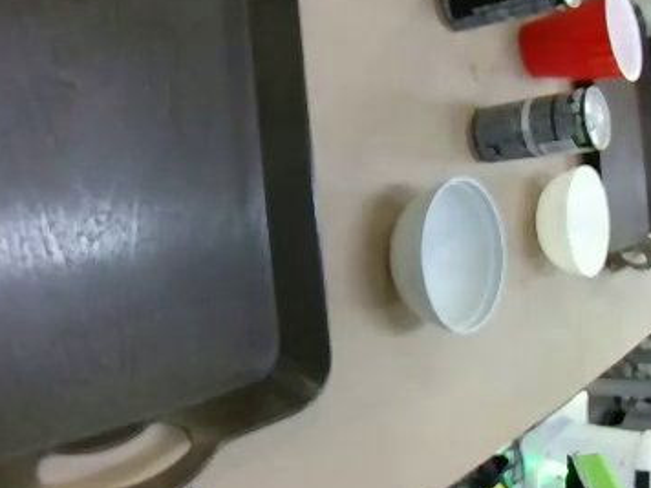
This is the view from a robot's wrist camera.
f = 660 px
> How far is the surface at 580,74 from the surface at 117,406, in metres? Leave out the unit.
0.483
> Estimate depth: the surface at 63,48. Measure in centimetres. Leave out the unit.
29.9
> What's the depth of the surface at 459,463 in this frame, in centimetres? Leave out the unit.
53.8
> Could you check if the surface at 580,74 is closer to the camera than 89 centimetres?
yes
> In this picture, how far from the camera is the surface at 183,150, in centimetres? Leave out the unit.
35.5
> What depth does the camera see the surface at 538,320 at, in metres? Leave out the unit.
0.637
